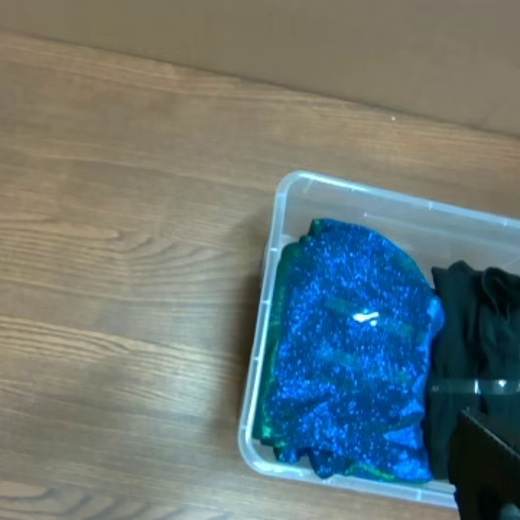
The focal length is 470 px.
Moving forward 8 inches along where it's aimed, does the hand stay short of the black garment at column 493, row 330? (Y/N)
Y
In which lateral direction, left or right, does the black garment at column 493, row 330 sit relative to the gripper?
right
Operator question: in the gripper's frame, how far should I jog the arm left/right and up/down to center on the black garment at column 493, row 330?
right: 10.0 inches; down: 7.0 inches
